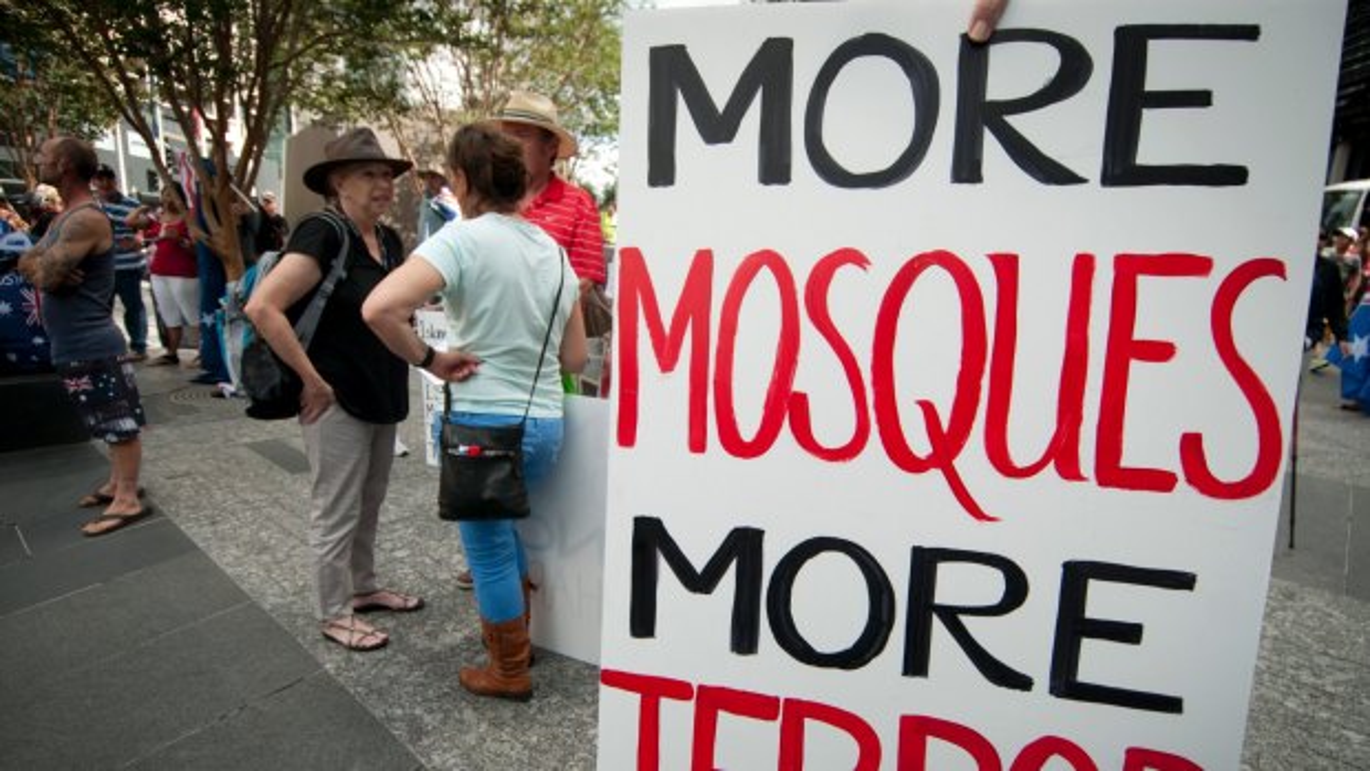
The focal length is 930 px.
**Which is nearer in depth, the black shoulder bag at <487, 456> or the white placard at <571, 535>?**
the black shoulder bag

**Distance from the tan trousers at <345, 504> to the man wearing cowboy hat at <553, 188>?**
approx. 125 cm

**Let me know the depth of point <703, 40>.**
approx. 153 cm

